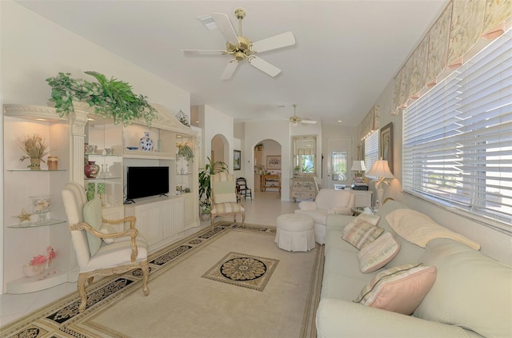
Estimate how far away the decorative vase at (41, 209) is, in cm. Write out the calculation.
Endpoints: (40, 194), (40, 222)
Real span ~ 29.8 cm
Span in pixels = 222 - 194 = 28 px
Focal length ~ 230 px
Distance from the camera = focal length * real span / span in pixels = 230 * 29.8 / 28 = 244.8 cm
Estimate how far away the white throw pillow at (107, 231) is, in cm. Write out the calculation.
Endpoints: (104, 223), (109, 244)
Real span ~ 24.9 cm
Span in pixels = sqrt((109 - 104)**2 + (244 - 223)**2) = 22 px
Distance from the camera = focal length * real span / span in pixels = 230 * 24.9 / 22 = 260.3 cm
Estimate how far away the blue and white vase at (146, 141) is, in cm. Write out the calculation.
Endpoints: (146, 131), (146, 151)
Real span ~ 32.0 cm
Span in pixels = 151 - 131 = 20 px
Distance from the camera = focal length * real span / span in pixels = 230 * 32.0 / 20 = 368.0 cm
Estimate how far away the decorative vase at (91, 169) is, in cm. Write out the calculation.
Endpoints: (91, 161), (91, 178)
Real span ~ 22.1 cm
Span in pixels = 178 - 161 = 17 px
Distance from the camera = focal length * real span / span in pixels = 230 * 22.1 / 17 = 299.0 cm
